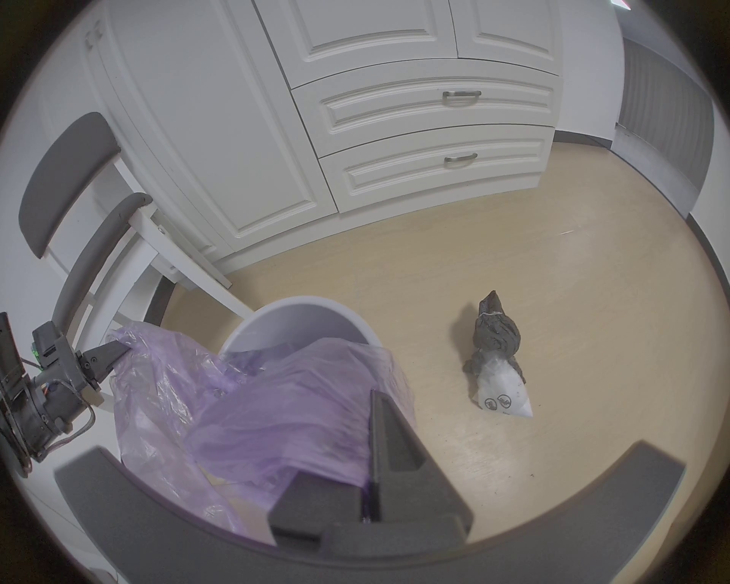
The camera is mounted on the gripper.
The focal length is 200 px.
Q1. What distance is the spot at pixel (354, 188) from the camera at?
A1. approx. 52.7 cm

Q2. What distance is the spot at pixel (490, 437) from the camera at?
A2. approx. 26.9 cm

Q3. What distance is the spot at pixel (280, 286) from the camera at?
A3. approx. 59.8 cm

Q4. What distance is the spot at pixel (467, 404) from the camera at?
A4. approx. 31.4 cm

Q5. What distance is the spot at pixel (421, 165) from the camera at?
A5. approx. 48.8 cm

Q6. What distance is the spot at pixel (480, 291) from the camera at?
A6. approx. 42.9 cm

